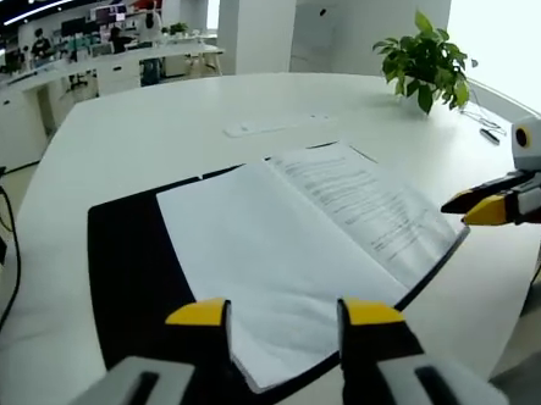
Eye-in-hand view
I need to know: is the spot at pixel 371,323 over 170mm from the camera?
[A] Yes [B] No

B

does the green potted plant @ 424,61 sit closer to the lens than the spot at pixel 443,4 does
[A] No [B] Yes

B

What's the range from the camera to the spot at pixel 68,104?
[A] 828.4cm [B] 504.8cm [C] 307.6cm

C

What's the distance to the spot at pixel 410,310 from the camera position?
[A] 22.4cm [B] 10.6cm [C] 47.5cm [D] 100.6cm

A

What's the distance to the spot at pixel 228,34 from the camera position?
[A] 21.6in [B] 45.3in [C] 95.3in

C

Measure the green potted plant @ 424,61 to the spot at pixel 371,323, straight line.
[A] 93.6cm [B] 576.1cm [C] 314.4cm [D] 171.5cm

A

